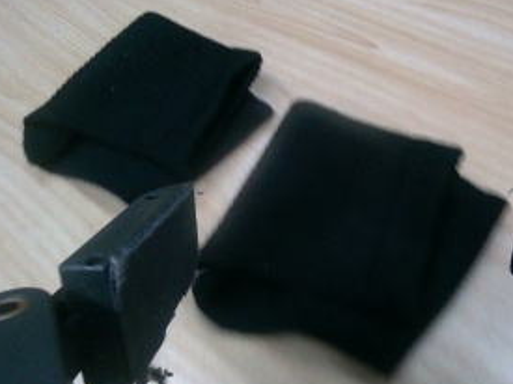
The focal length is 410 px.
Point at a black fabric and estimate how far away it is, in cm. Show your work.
Position in the image: (153, 109)
Opposite edges: (81, 177), (224, 46)
Apparent span = √((224 - 81)² + (177 - 46)²) = 194 px
Actual span ≈ 9.5 cm
Depth = focal length × actual span / apparent span = 410 × 9.5 / 194 = 20.1 cm
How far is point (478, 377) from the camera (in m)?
0.14
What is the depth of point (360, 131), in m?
0.19
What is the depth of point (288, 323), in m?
0.15
